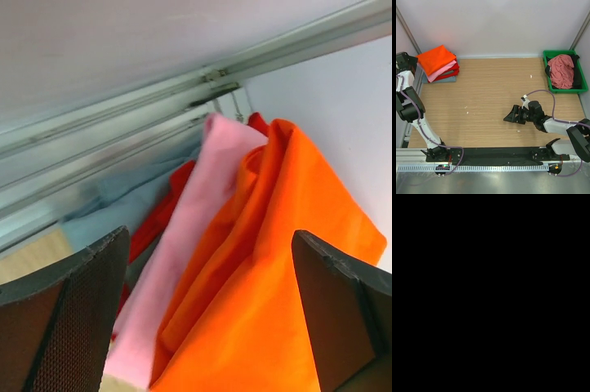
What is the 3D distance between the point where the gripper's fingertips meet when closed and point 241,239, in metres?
0.050

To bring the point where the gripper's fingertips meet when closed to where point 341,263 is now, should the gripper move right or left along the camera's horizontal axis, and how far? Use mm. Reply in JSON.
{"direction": "right", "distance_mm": 38}

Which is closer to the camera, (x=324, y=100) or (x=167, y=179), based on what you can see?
(x=167, y=179)

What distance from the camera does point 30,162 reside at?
0.283 metres

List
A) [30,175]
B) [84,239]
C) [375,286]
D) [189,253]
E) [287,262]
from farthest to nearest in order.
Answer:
[30,175]
[84,239]
[189,253]
[287,262]
[375,286]

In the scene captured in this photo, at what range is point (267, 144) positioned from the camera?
205 mm

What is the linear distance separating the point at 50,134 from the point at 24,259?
11.3 cm

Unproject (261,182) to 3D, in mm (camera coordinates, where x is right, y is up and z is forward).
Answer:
(41, 8, 198)

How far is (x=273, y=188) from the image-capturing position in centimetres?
19.9

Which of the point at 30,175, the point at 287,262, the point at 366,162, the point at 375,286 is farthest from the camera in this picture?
the point at 366,162

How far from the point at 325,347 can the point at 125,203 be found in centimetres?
20.0

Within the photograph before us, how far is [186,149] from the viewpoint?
0.325 m

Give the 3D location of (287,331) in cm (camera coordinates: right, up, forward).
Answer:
(5.7, -8.4, 19.5)

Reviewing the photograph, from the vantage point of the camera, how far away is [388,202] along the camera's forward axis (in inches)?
12.62

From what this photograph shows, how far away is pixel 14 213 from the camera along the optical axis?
10.23 inches

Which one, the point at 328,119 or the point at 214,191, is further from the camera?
the point at 328,119

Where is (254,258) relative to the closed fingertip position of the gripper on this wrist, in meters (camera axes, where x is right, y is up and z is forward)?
(0.026, -0.017, 0.036)

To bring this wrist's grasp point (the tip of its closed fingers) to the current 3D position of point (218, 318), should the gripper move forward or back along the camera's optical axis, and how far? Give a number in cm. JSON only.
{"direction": "forward", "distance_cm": 3.4}

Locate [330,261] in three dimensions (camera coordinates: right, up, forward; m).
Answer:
(0.044, -0.021, 0.102)

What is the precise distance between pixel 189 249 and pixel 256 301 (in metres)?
0.066

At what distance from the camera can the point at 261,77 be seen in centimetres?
36.8

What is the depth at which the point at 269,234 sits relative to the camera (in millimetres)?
185

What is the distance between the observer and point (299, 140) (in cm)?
19.9

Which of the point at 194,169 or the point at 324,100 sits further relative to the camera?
the point at 324,100

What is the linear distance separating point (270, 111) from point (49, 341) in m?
0.354

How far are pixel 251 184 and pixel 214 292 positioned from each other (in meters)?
0.071

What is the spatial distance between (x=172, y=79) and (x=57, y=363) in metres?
0.337
